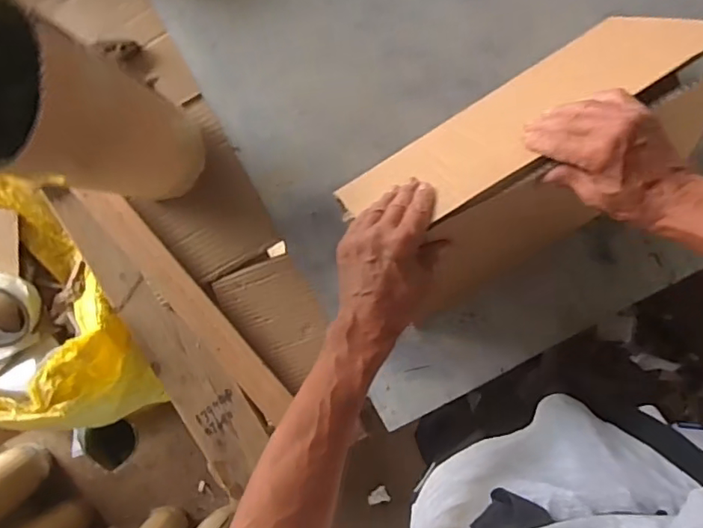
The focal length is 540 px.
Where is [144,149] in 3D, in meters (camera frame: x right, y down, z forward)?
(-0.187, -0.099, 0.521)

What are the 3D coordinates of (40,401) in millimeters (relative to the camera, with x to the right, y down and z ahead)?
(-417, 188, 721)

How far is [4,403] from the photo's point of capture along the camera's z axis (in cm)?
74.2

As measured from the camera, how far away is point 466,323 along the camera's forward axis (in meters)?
0.699

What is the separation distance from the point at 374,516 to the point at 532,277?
1019 millimetres

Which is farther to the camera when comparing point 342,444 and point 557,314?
point 557,314

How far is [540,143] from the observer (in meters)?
0.512

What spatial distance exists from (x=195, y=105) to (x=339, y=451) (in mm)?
464

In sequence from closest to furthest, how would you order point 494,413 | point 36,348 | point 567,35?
point 567,35
point 36,348
point 494,413

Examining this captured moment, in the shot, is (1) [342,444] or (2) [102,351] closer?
(1) [342,444]

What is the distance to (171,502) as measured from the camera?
152.1 cm

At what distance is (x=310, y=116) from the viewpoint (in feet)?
2.285

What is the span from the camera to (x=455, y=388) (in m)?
0.685

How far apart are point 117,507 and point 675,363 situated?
5.212 ft

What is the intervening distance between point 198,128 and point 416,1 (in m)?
0.297

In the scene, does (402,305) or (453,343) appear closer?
(402,305)

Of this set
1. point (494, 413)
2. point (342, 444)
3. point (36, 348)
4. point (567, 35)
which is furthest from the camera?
point (494, 413)

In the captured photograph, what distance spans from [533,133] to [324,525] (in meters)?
0.399

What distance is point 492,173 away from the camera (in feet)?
1.748

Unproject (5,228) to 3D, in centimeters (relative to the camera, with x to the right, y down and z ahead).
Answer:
(-45.1, -4.0, 73.8)

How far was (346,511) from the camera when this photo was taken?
1.417 metres

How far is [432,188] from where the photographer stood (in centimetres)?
54.8

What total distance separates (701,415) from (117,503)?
164.3 centimetres
